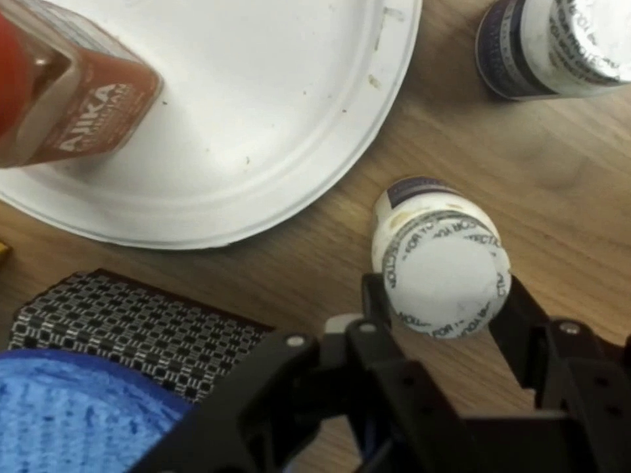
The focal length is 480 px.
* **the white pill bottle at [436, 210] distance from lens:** 15.0 centimetres
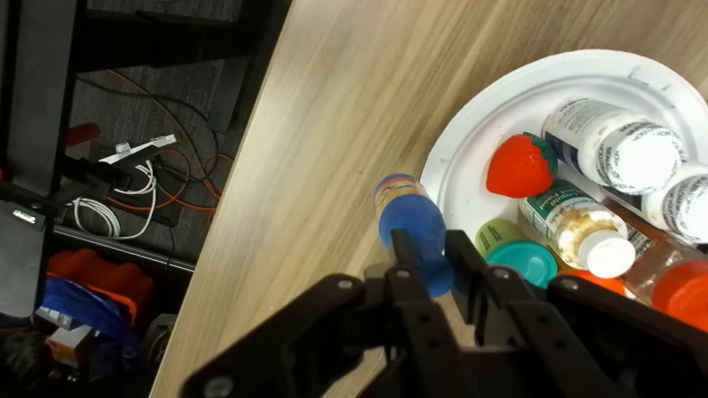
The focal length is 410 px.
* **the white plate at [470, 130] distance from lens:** 28.3 centimetres
